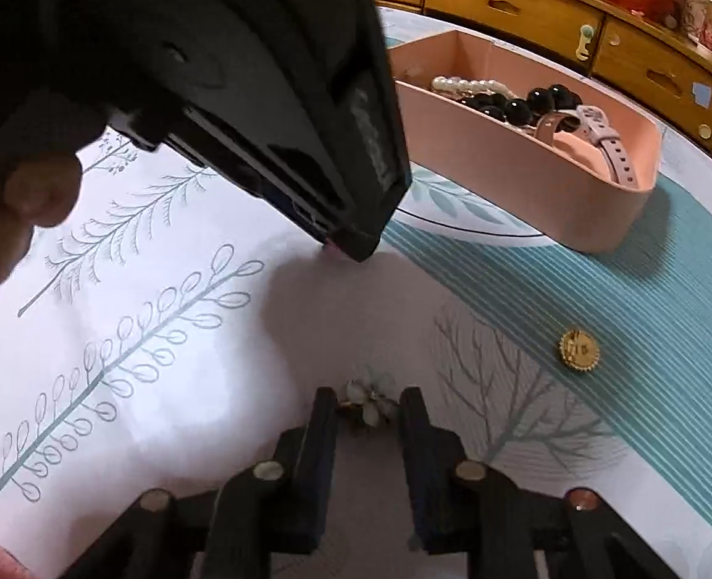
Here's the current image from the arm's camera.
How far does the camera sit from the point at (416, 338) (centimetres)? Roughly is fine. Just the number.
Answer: 14
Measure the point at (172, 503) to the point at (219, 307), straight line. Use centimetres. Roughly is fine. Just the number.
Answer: 10
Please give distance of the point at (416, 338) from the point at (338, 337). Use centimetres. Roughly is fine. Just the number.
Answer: 3
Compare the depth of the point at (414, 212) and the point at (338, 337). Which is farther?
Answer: point at (414, 212)
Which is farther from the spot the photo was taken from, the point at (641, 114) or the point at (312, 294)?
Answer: point at (641, 114)
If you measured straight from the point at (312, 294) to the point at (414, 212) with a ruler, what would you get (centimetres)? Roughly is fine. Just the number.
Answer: 7
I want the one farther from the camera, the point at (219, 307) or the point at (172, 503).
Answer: point at (219, 307)
